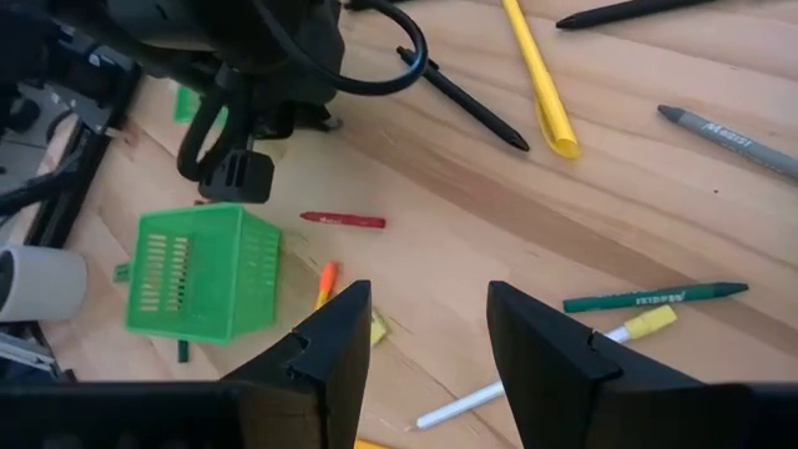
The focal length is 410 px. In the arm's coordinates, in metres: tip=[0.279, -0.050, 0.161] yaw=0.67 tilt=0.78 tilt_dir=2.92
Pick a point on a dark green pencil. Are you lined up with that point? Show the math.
Dark green pencil: pixel (700, 292)
Going straight down, the gripper lands at: (557, 309)
Offset right in the image: about 0.073 m
Offset up in the image: about 0.008 m
Image right, in the arm's axes = (cos(yaw), sin(yaw)) = (cos(0.67), sin(0.67)) = (0.784, 0.621)
Image up, in the arm's axes = (-sin(yaw), cos(yaw)) = (-0.621, 0.784)
Move = offset right * image right + offset up * image up = 0.073 * (0.784, 0.621) + 0.008 * (-0.621, 0.784) = (0.052, 0.052) m
New position = tip + move = (0.279, -0.050) + (0.052, 0.052) = (0.331, 0.002) m
Distance to move = sqrt(0.052^2 + 0.052^2) = 0.074 m
Lined up (within 0.02 m)? 0.074 >= 0.02, so no
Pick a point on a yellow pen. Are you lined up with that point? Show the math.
Yellow pen: pixel (552, 119)
Going straight down, the gripper lands at: (557, 309)
Offset right in the image: about 0.010 m
Offset up in the image: about 0.120 m
Image right, in the arm's axes = (cos(yaw), sin(yaw)) = (cos(0.67), sin(0.67)) = (0.784, 0.621)
Image up, in the arm's axes = (-sin(yaw), cos(yaw)) = (-0.621, 0.784)
Move = offset right * image right + offset up * image up = 0.010 * (0.784, 0.621) + 0.120 * (-0.621, 0.784) = (-0.067, 0.100) m
New position = tip + move = (0.279, -0.050) + (-0.067, 0.100) = (0.212, 0.050) m
Distance to move = sqrt((-0.067)^2 + 0.100^2) = 0.120 m
Lined up (within 0.02 m)? 0.120 >= 0.02, so no
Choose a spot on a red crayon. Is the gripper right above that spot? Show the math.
Red crayon: pixel (337, 218)
Going straight down, the gripper lands at: (557, 309)
Offset right in the image: about -0.168 m
Offset up in the image: about 0.077 m
Image right, in the arm's axes = (cos(yaw), sin(yaw)) = (cos(0.67), sin(0.67)) = (0.784, 0.621)
Image up, in the arm's axes = (-sin(yaw), cos(yaw)) = (-0.621, 0.784)
Move = offset right * image right + offset up * image up = -0.168 * (0.784, 0.621) + 0.077 * (-0.621, 0.784) = (-0.180, -0.044) m
New position = tip + move = (0.279, -0.050) + (-0.180, -0.044) = (0.099, -0.094) m
Distance to move = sqrt((-0.180)^2 + (-0.044)^2) = 0.185 m
Lined up (within 0.02 m)? 0.185 >= 0.02, so no
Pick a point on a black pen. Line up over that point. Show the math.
Black pen: pixel (458, 95)
Going straight down, the gripper lands at: (557, 309)
Offset right in the image: about -0.055 m
Offset up in the image: about 0.157 m
Image right, in the arm's axes = (cos(yaw), sin(yaw)) = (cos(0.67), sin(0.67)) = (0.784, 0.621)
Image up, in the arm's axes = (-sin(yaw), cos(yaw)) = (-0.621, 0.784)
Move = offset right * image right + offset up * image up = -0.055 * (0.784, 0.621) + 0.157 * (-0.621, 0.784) = (-0.141, 0.089) m
New position = tip + move = (0.279, -0.050) + (-0.141, 0.089) = (0.138, 0.039) m
Distance to move = sqrt((-0.141)^2 + 0.089^2) = 0.167 m
Lined up to begin with (within 0.02 m)? 0.167 >= 0.02, so no
